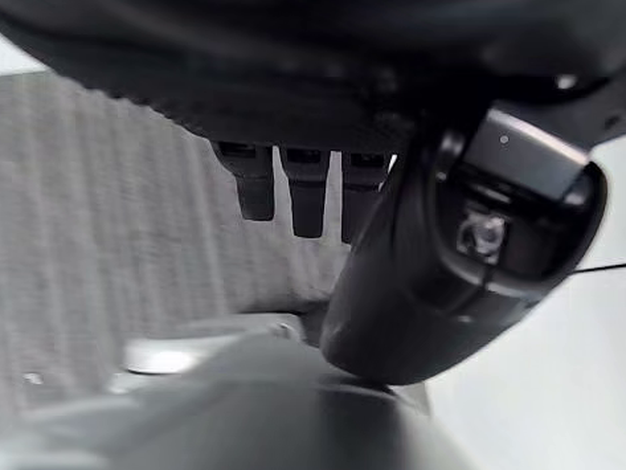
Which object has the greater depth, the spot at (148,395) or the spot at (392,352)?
the spot at (148,395)
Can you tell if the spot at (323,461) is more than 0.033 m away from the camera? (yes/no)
yes
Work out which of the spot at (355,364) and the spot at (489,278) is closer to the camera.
the spot at (489,278)
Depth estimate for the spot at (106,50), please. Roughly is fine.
approximately 0.06 m
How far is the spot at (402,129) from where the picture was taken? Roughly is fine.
approximately 0.06 m
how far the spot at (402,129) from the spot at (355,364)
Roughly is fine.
approximately 0.04 m
